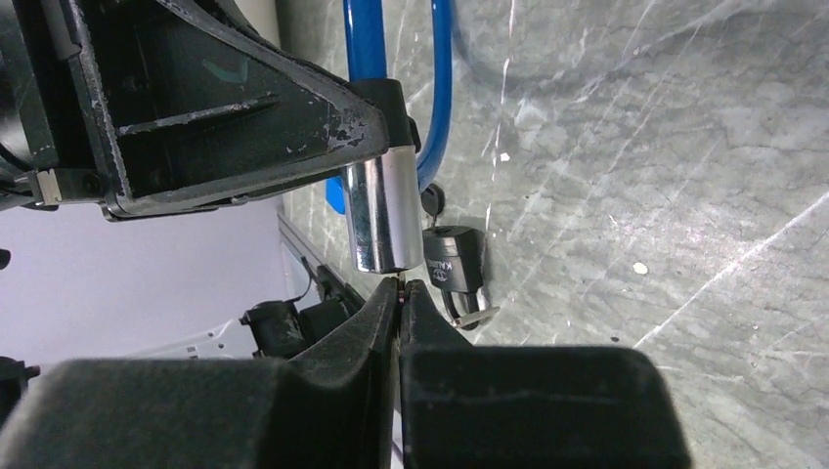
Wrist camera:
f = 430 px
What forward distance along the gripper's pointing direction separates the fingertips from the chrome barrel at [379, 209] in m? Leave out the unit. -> 0.009
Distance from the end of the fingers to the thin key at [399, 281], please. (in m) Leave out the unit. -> 0.014
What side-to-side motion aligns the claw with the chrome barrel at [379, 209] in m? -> left: 0.007
